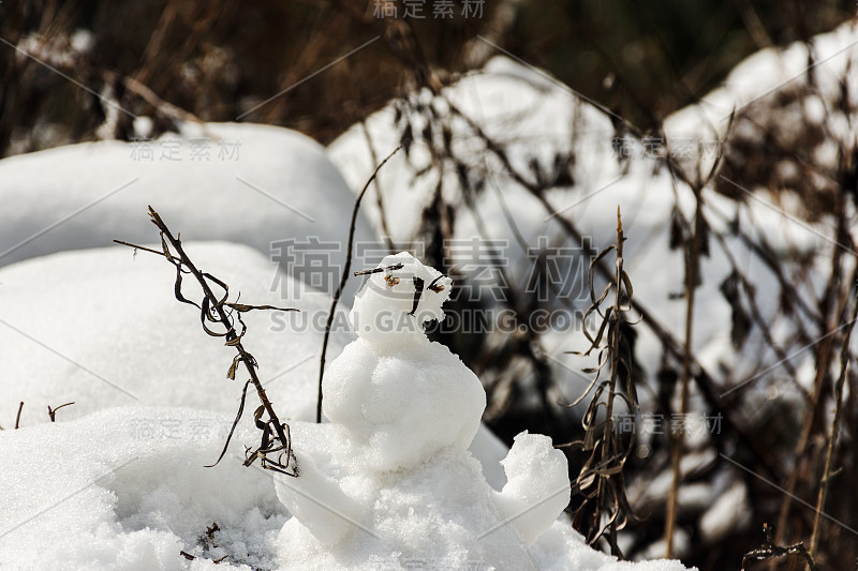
Estimate the actual length of the icy snow chunk seen at (534, 485).
=> 6.8 cm
From this photo, how wide is the snowman head seen at (399, 301)?
=> 5.9 cm
